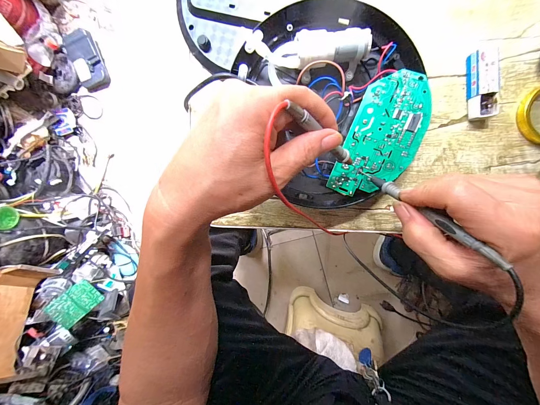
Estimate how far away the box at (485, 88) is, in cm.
27.4
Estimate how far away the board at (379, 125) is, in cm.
26.5
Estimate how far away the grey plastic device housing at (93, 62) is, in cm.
80.0
